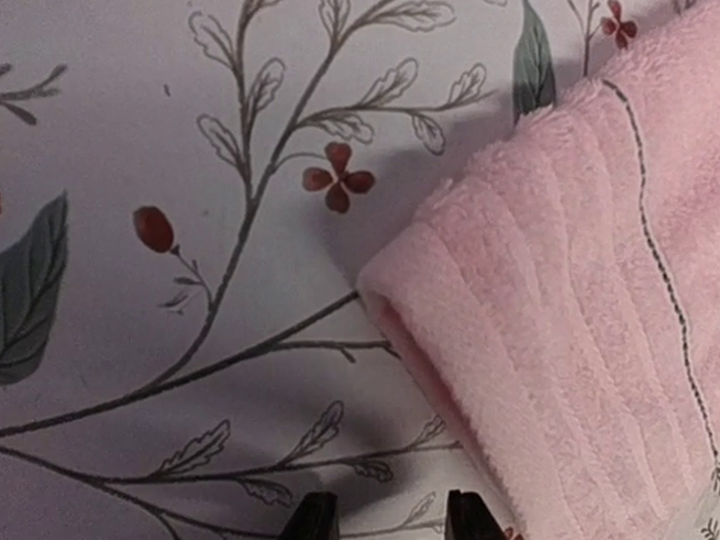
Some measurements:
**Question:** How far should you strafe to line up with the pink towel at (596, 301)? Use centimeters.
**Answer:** 4.7 centimeters right.

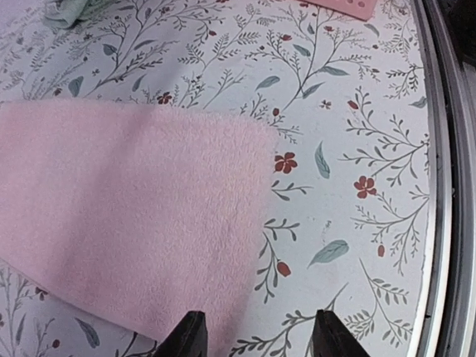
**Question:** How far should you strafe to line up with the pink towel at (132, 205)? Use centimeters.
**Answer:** 9.4 centimeters left.

